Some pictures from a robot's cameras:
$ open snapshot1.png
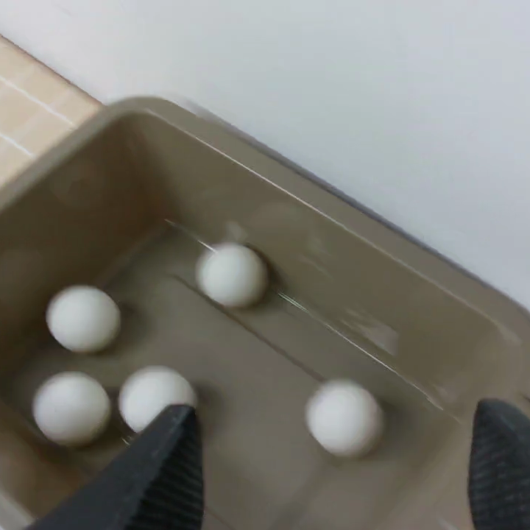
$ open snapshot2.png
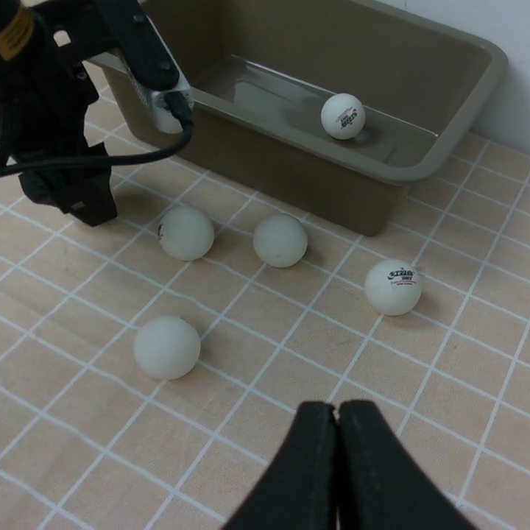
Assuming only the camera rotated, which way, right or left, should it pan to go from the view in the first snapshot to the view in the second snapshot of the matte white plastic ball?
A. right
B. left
B
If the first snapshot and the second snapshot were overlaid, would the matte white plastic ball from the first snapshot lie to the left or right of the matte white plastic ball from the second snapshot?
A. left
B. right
A
